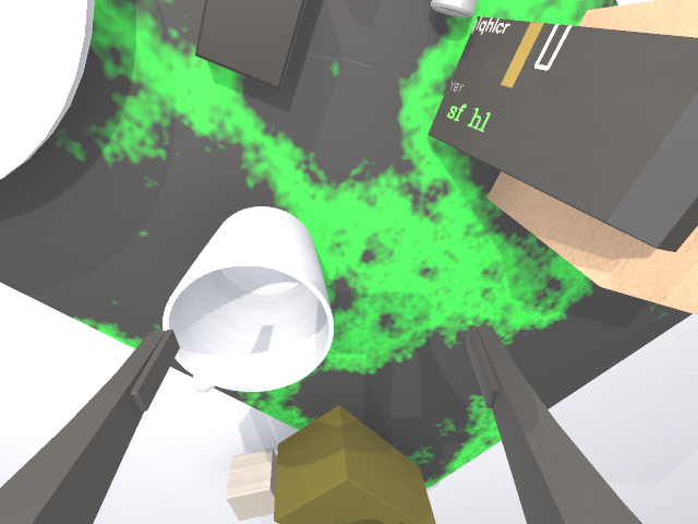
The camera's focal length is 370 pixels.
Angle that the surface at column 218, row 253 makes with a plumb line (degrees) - 4°
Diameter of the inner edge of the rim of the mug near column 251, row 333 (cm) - 7 cm
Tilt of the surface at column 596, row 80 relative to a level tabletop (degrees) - 69°
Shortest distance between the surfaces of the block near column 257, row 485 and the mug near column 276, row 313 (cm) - 13 cm
